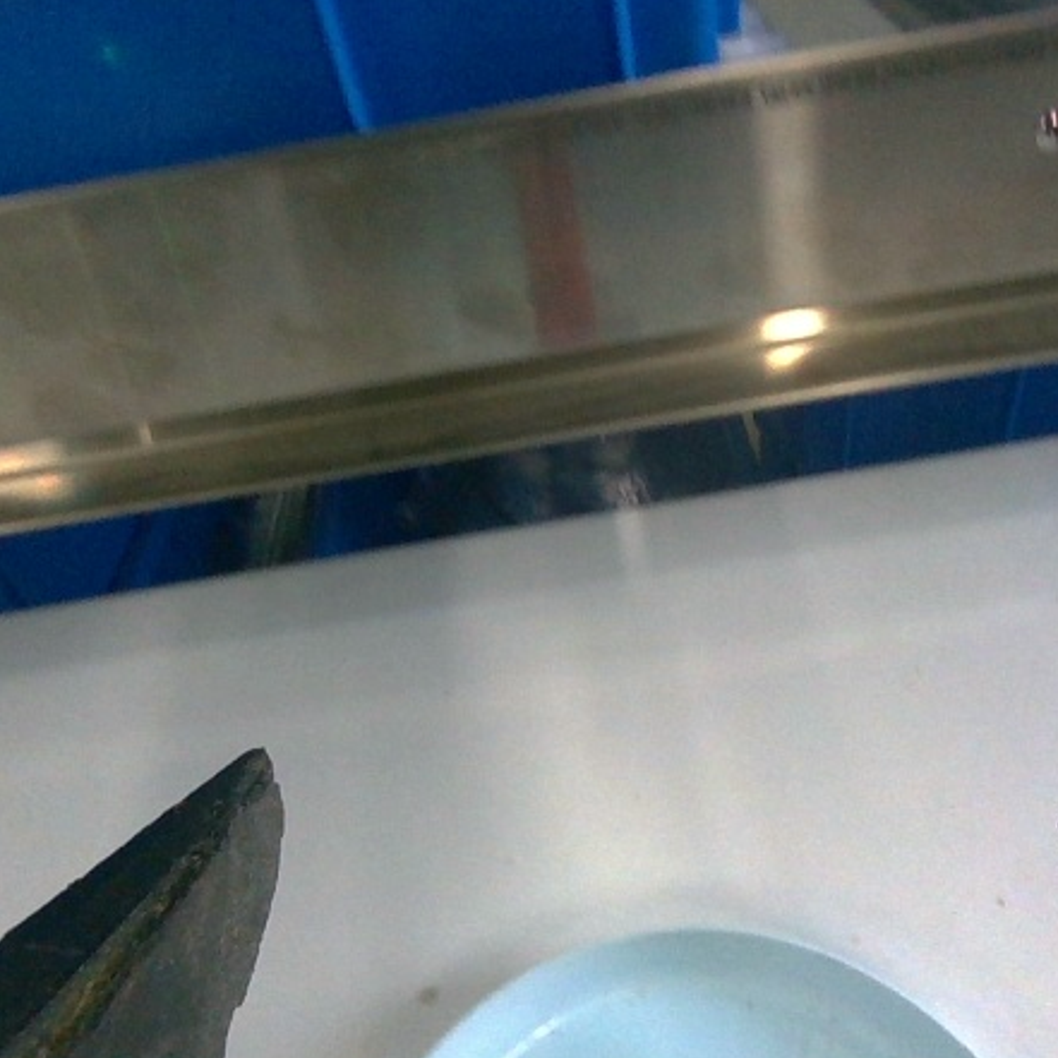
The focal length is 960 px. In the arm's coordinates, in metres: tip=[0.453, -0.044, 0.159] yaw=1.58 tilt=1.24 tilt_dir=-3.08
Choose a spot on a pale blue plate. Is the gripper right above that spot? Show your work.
Pale blue plate: at (699, 1028)
Where the gripper would land: below the picture
Offset right in the picture ≈ -0.005 m
Offset up in the picture ≈ 0.024 m
Picture right, in the arm's axes = (cos(yaw), sin(yaw)) = (cos(1.58), sin(1.58)) = (-0.009, 1.000)
Picture up, in the arm's axes = (-sin(yaw), cos(yaw)) = (-1.000, -0.009)
Move = offset right × picture right + offset up × picture up = -0.005 × (-0.009, 1.000) + 0.024 × (-1.000, -0.009) = (-0.024, -0.005) m
Target = tip + move = (0.453, -0.044) + (-0.024, -0.005) = (0.429, -0.049) m
Distance to move = √((-0.024)² + (-0.005)²) = 0.025 m
Lined up (within 0.02 m)? 0.025 ≥ 0.02, so no
